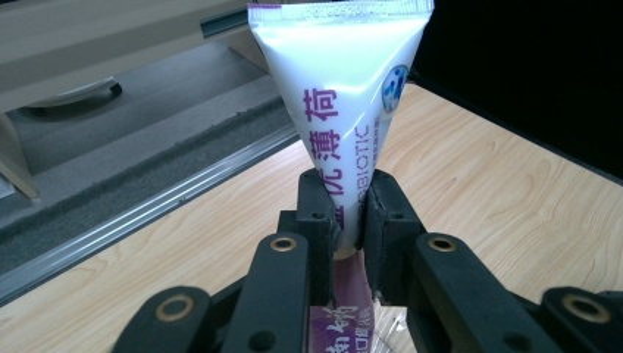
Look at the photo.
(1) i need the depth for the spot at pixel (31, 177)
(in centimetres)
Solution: 121.6 centimetres
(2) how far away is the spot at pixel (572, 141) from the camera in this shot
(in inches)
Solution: 42.7 inches
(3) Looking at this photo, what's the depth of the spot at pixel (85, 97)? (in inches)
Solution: 57.7 inches
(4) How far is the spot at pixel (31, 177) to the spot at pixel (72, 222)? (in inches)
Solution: 13.3 inches
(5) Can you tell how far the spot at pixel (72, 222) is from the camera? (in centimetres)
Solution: 107.3 centimetres
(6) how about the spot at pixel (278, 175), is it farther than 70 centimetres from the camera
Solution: No
